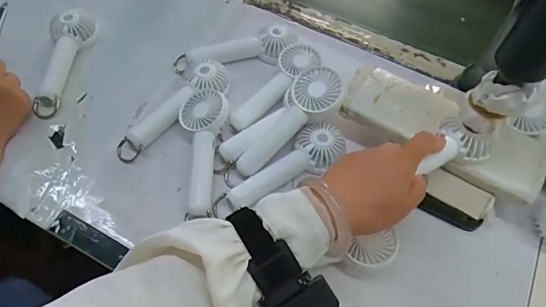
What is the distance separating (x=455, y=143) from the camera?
405 mm

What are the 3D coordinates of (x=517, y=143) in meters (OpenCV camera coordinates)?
(0.254, -0.010, 0.427)

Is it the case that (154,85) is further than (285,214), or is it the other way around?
(154,85)

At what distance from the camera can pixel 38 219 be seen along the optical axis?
0.425 metres

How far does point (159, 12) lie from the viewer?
0.591m

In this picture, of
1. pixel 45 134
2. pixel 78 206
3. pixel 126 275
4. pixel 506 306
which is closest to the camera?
pixel 126 275

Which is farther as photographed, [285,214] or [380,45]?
[380,45]

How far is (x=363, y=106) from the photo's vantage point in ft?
1.483

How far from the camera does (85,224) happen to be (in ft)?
1.405

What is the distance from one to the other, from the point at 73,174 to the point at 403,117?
36.8 centimetres

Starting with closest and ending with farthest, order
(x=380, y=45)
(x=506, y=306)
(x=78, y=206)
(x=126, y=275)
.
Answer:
1. (x=126, y=275)
2. (x=506, y=306)
3. (x=78, y=206)
4. (x=380, y=45)

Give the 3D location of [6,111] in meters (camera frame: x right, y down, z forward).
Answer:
(-0.299, -0.047, 0.463)

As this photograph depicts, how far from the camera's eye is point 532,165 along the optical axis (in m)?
0.415

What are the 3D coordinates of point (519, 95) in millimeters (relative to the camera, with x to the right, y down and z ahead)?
(206, -48, 344)

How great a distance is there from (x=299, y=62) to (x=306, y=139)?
0.114 m

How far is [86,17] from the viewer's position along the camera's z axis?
55.6 centimetres

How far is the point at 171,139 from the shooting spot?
1.562 feet

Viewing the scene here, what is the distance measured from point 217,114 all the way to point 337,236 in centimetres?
20.5

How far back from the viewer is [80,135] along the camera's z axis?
48.7 centimetres

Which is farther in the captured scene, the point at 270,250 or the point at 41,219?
the point at 41,219

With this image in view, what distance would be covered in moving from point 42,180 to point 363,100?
36.2cm

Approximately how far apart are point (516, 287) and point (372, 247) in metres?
0.150

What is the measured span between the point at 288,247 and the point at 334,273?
4.54 inches
